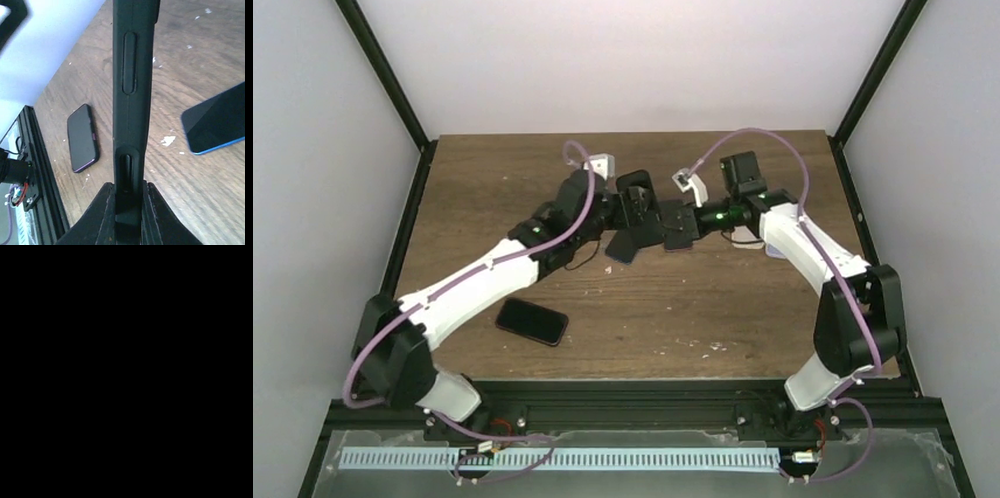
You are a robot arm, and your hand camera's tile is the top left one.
- Say which is nearer to the lens: the spot at pixel (200, 66) or the purple-edged phone at (81, 139).
- The spot at pixel (200, 66).
- Pick the farther one: the spot at pixel (161, 219) or the blue-edged phone at (239, 114).
- The blue-edged phone at (239, 114).
- Depth ordering question: the spot at pixel (210, 133) in front of the spot at pixel (57, 92) relative to the camera? Return a boolean.
- True
- Can you tell how far the spot at pixel (30, 39) is from the camera?
- Approx. 638 millimeters.
- Determine whether the spot at pixel (23, 52) is positioned farther from the camera than the spot at pixel (138, 74). Return a boolean.
- True
